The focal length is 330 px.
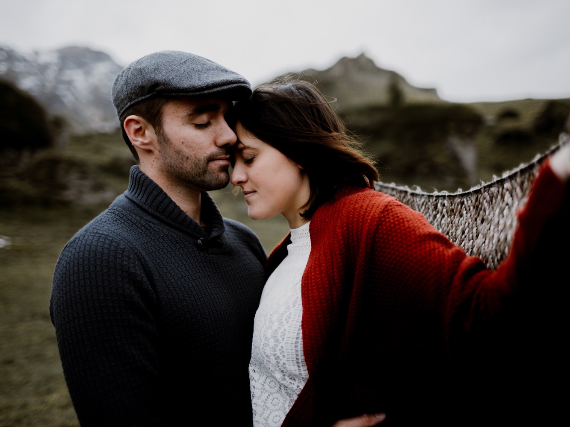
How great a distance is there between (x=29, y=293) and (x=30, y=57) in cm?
6062

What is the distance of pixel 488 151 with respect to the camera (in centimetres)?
1832

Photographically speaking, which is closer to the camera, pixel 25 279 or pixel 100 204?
pixel 25 279

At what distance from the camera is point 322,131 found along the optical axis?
167 cm

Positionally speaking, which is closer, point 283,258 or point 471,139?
point 283,258

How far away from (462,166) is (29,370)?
19588mm

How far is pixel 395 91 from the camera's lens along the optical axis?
24582mm

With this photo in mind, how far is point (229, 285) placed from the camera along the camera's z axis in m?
1.72

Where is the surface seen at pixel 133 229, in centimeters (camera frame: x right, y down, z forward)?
(-70, 8, 152)

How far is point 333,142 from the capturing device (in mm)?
1652

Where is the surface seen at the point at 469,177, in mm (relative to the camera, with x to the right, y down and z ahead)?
(9567, -1846, 17245)

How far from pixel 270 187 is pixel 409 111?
24489 millimetres

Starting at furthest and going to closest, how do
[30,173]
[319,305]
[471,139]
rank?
[471,139]
[30,173]
[319,305]

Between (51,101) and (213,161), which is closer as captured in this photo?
(213,161)

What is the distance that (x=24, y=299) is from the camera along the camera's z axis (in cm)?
507

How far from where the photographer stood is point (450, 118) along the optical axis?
21.0 m

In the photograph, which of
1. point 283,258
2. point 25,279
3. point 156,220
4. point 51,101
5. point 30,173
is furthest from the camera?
point 51,101

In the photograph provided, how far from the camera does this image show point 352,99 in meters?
27.9

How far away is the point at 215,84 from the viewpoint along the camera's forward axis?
5.24 feet

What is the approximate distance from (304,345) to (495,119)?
78.2 feet

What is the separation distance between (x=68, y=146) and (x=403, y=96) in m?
22.8

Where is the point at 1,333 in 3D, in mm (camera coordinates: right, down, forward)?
(-3606, 1526, 4197)

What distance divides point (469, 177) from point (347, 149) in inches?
716
